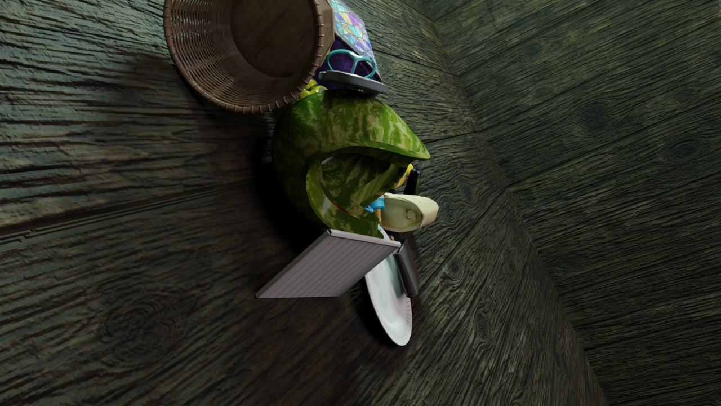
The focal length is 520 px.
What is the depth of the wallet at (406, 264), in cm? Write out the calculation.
Endpoints: (401, 241), (417, 293)
True size ≈ 11.6 cm
Size in the image = √((417 - 401)² + (293 - 241)²) = 54 px
Depth = focal length × true size / size in the image = 520 × 11.6 / 54 = 111.7 cm
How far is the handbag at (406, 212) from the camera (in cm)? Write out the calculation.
Endpoints: (382, 211), (438, 211)
True size ≈ 12.5 cm
Size in the image = 438 - 382 = 56 px
Depth = focal length × true size / size in the image = 520 × 12.5 / 56 = 116.1 cm
